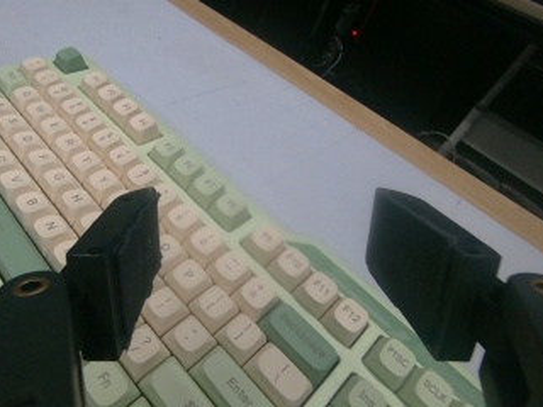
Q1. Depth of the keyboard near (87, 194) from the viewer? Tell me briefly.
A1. Roughly 19.1 cm from the viewpoint.

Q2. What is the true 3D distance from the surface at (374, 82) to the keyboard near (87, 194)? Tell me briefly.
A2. They're about 171.1 cm apart.

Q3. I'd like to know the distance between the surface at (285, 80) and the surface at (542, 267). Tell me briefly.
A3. ~30.4 cm

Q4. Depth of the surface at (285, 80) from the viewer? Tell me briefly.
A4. About 43.0 cm.

